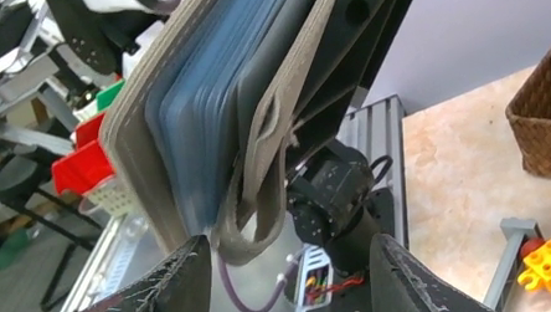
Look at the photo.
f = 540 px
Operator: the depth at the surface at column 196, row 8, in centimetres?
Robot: 11.1 cm
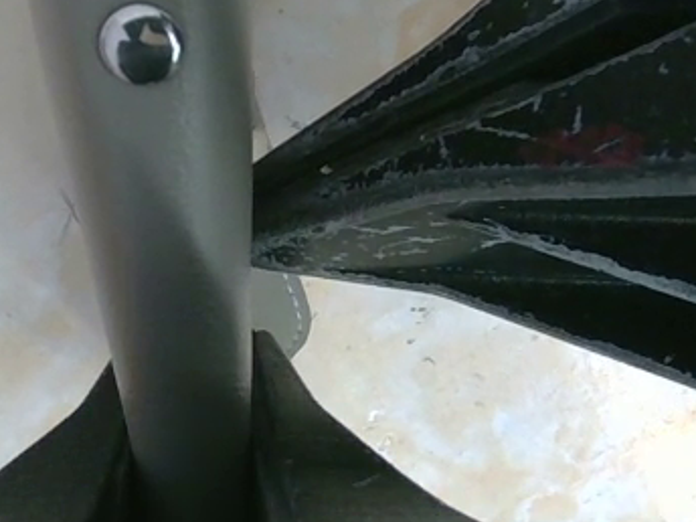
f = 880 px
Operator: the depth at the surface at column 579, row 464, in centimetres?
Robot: 21.6 cm
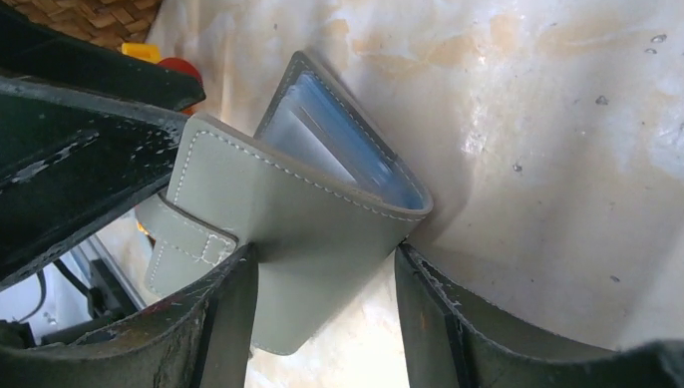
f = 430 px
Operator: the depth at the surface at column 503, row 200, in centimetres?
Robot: 12.3 cm
